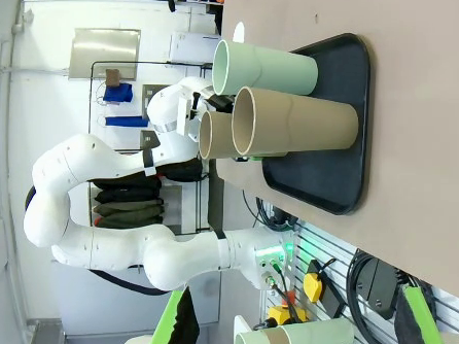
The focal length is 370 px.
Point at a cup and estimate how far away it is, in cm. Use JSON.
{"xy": [241, 64], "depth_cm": 51.7}
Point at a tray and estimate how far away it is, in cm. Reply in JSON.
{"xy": [326, 178], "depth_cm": 58.1}
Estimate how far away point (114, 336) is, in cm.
418.9
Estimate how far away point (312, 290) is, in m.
0.860
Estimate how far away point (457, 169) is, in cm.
35.8
